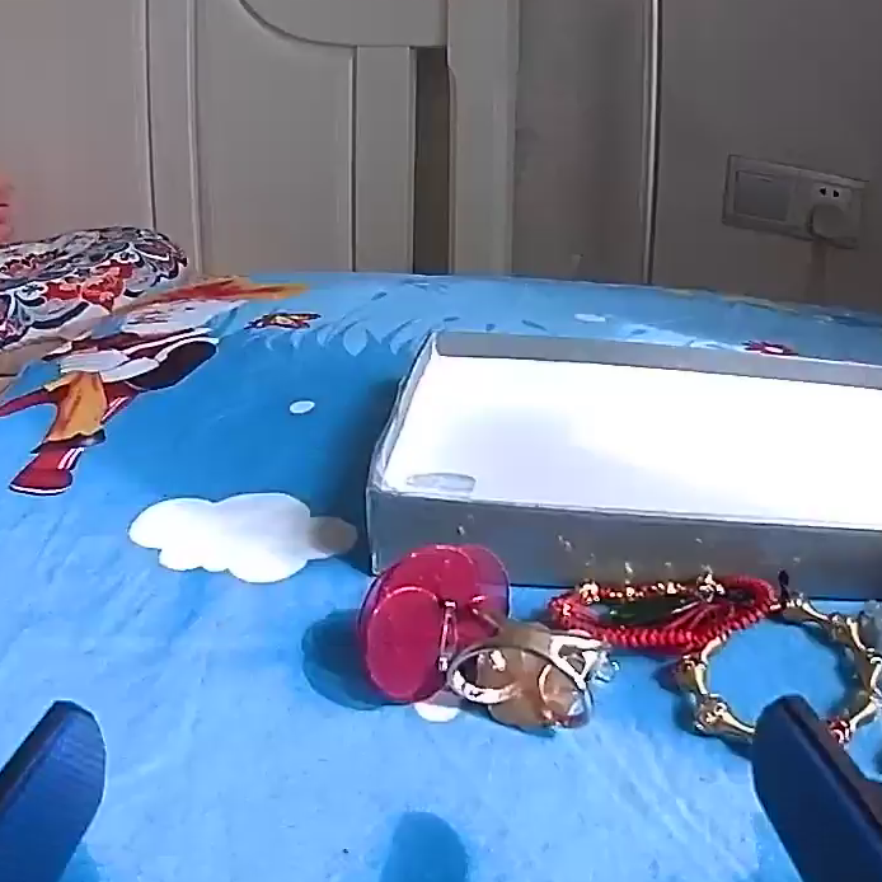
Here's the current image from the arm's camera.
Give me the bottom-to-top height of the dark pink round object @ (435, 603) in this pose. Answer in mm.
37 mm

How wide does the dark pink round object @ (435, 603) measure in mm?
29 mm

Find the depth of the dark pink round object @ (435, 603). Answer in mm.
208 mm

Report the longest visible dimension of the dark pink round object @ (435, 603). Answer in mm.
48 mm

